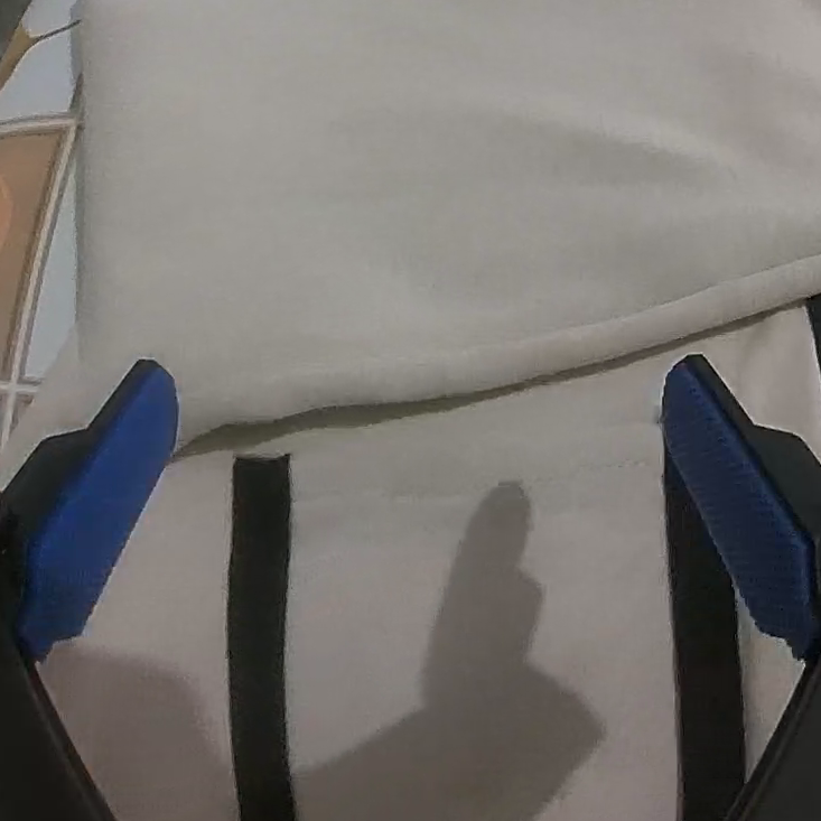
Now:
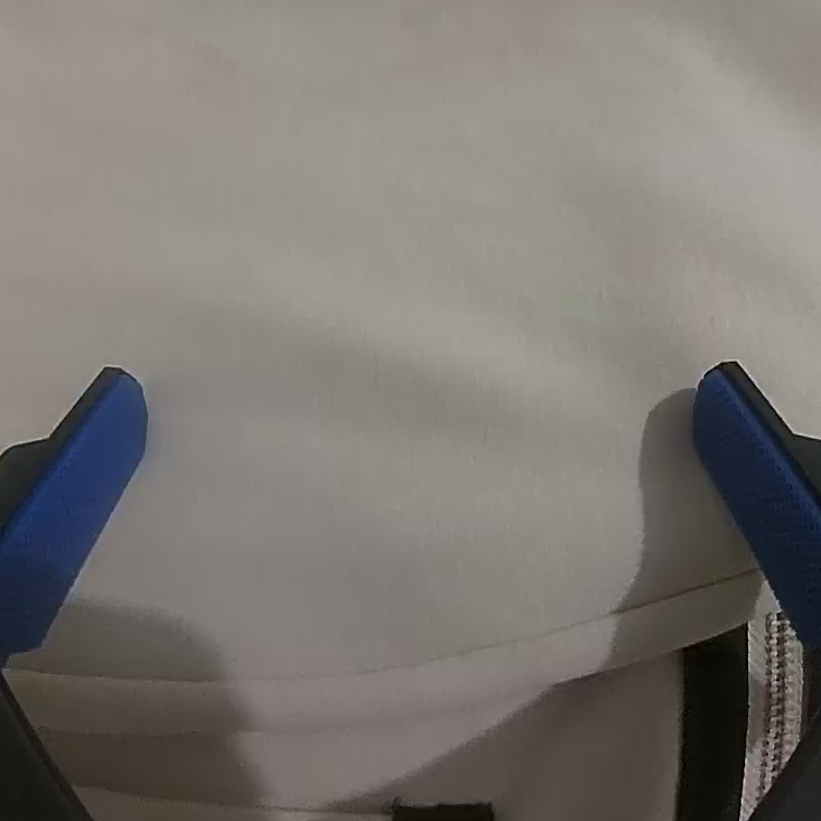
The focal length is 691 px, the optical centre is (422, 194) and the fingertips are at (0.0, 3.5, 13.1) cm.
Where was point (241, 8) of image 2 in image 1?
out of view
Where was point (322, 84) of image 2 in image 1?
[547, 1]
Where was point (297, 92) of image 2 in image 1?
[533, 6]
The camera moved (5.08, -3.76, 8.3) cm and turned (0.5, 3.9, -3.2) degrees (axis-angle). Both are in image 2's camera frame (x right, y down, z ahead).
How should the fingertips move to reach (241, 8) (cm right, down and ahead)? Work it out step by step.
Match in image 1: out of view, so can't triangulate
Depth ≈ 15.2 cm
Right of the camera ≈ -4.2 cm
Down from the camera ≈ -4.3 cm
From the fingertips = (right, down, depth) − fingertips = (-4.2, -4.3, 15.2) − (0.0, 3.5, 13.1) = (-4.2, -7.8, 2.1) cm
Between the fingers? no
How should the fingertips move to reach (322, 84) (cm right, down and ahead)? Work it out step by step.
Match in image 1: (547, 1)
Lens distortion: small
Without the rotation = (547, 1) rotated by (-0.5, -3.9, 3.2) degrees = (509, 15)
Parallax in x = 509 − 322 = 187 px
Pixels from centre = 509 − 422 = 87 px
Depth = (focal length × move right − pixels from centre × move ahead) ÷ parallax = (691 × 5.08 − 87 × 8.3) ÷ 187 = (3510.28 − 722.1) ÷ 187 = 2788.18 ÷ 187 = 14.9 cm
Right of the camera = (x − centre x) × depth ÷ focal length = (322 − 422) × 14.9 ÷ 691 = -2.2 cm
Down from the camera = (y − centre y) × depth ÷ focal length = (84 − 194) × 14.9 ÷ 691 = -2.4 cm
From the fingertips = (right, down, depth) − fingertips = (-2.2, -2.4, 14.9) − (0.0, 3.5, 13.1) = (-2.2, -5.9, 1.8) cm
Between the fingers? no
